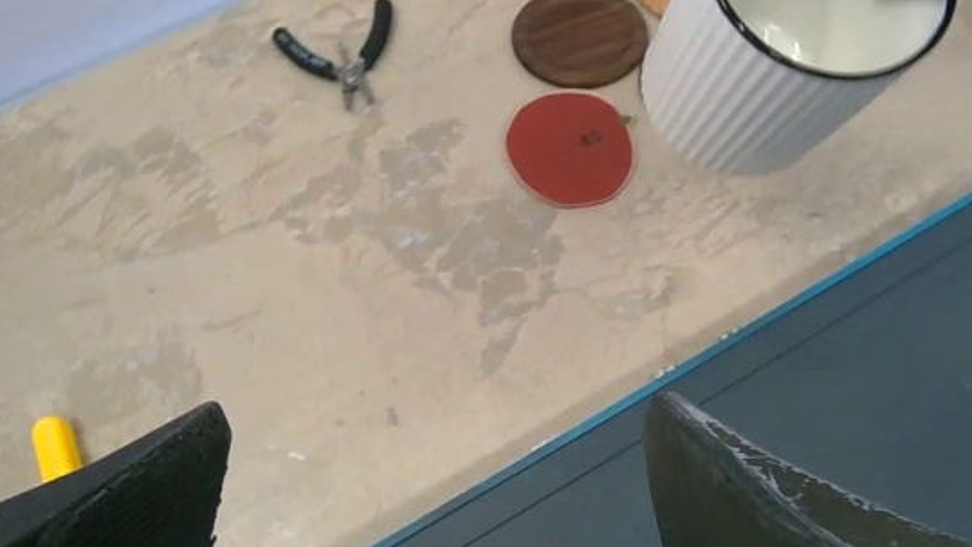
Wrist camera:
Prompt: Keeping the black handle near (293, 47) where it is, which way must the dark brown coaster near (579, 27) be moved to reach it, right or left?
A: left
B: right
Response: A

Prompt: Is the red coaster near (568, 138) too wide for the robot's fingers, which open to 2 inches?
A: No
B: Yes
Response: B

Prompt: What should the robot do to move the red coaster near (568, 138) to where the dark brown coaster near (579, 27) is? Give the distances along the camera's left/right, up/down and forward/back.
A: 0.5 inches right, 3.2 inches up, 1.5 inches forward
B: 0.5 inches right, 3.2 inches down, 1.5 inches forward
Response: A

Prompt: For moving the red coaster near (568, 138) to the black handle, state the direction in the image: up or down.
A: up
B: down
Response: A

